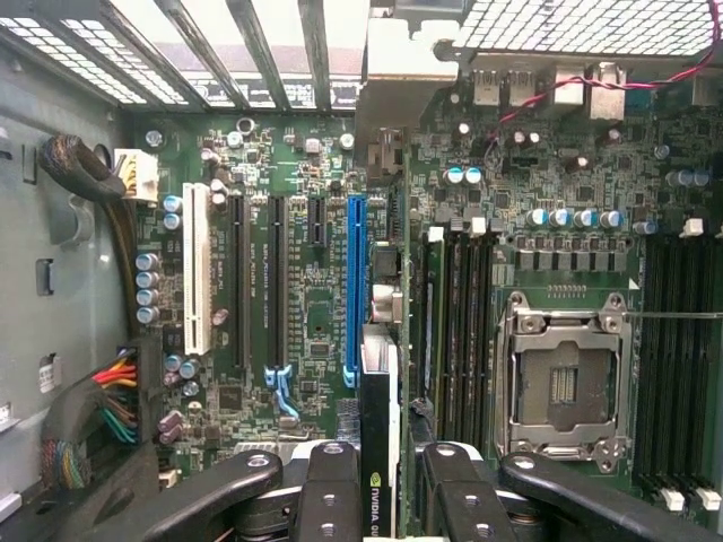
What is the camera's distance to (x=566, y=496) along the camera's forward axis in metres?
0.088

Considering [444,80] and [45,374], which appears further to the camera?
[45,374]

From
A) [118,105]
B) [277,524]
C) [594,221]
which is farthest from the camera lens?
[594,221]

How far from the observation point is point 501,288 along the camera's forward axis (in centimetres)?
24.1

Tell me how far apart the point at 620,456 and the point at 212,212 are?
262mm

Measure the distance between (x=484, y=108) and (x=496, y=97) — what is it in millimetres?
12

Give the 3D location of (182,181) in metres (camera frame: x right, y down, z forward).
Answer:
(-0.093, -0.050, 0.232)

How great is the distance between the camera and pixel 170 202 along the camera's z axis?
0.225 metres

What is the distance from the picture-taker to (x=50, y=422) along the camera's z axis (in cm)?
17.1

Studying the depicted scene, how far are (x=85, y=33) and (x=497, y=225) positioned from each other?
0.183 metres

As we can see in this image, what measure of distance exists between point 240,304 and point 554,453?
19.0 cm

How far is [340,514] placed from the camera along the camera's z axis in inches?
3.16

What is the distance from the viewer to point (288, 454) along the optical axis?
0.787 feet

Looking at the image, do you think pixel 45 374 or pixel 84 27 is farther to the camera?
pixel 45 374

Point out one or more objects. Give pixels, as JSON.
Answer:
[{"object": "gpu", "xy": [382, 407]}]

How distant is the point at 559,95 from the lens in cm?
20.7

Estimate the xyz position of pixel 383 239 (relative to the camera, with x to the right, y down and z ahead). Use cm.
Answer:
(1.2, -1.9, 23.6)

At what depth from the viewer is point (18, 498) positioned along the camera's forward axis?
0.156 meters
